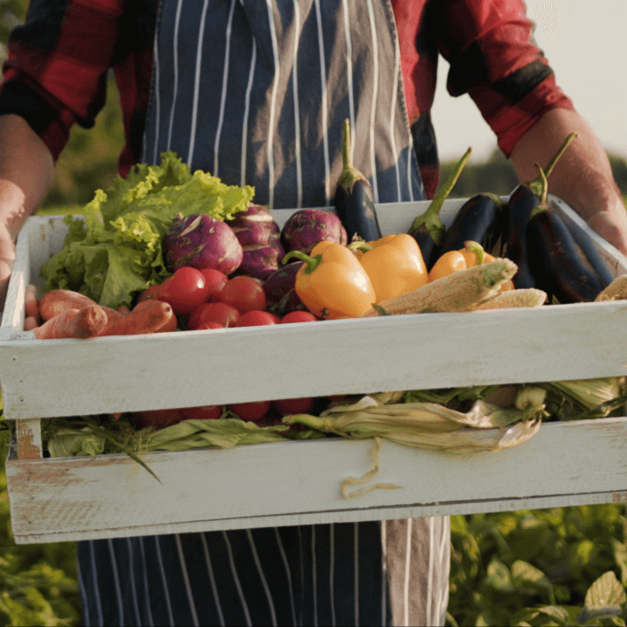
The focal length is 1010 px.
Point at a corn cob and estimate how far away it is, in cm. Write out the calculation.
Location: (452, 290)
Endpoints: (364, 317), (516, 269)
Size in the image = √((516 − 364)² + (317 − 269)²) = 159 px
True size ≈ 14.2 cm
Depth = focal length × true size / size in the image = 1010 × 14.2 / 159 = 90.2 cm
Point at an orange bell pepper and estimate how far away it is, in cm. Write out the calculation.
Location: (333, 282)
Endpoints: (291, 251), (367, 310)
Size in the image = √((367 − 291)² + (310 − 251)²) = 96 px
True size ≈ 9.5 cm
Depth = focal length × true size / size in the image = 1010 × 9.5 / 96 = 99.9 cm
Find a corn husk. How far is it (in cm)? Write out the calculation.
Location: (423, 428)
Endpoints: (285, 423), (540, 421)
Size in the image = √((540 − 285)² + (423 − 421)²) = 255 px
True size ≈ 23.3 cm
Depth = focal length × true size / size in the image = 1010 × 23.3 / 255 = 92.3 cm
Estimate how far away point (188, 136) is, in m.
1.255
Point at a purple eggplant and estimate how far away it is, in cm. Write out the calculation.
Location: (523, 216)
Endpoints: (514, 283), (570, 133)
Size in the image = √((570 − 514)² + (283 − 133)²) = 160 px
True size ≈ 18.2 cm
Depth = focal length × true size / size in the image = 1010 × 18.2 / 160 = 114.9 cm
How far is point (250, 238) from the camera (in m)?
1.155
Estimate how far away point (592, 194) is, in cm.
119.8
